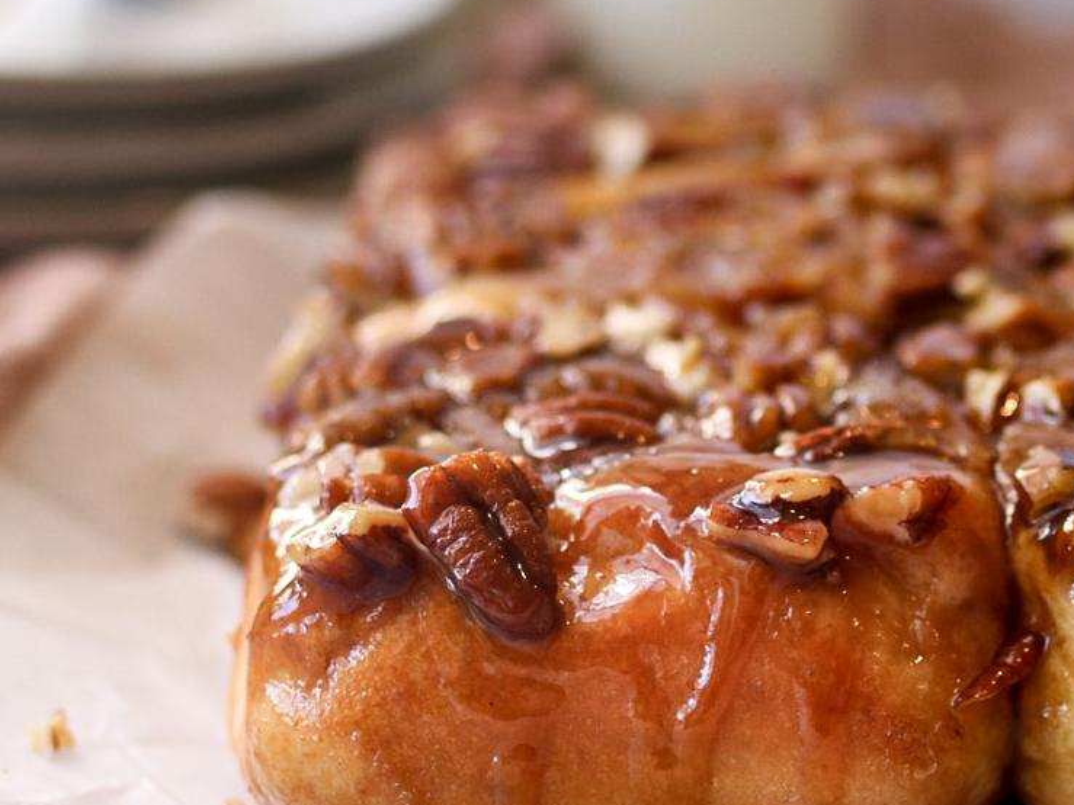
1. Depth reading at the pecan half at (x=490, y=538), in inches? Leave out the unit.
15.3
2. What's the grasp width for the pecan half at (x=490, y=538), in inches? Leave out the unit.
0.6
3. Estimate the distance between the camera and the golden brown bun at (x=650, y=695). Report lengths in inches. Leave out the unit.
15.3
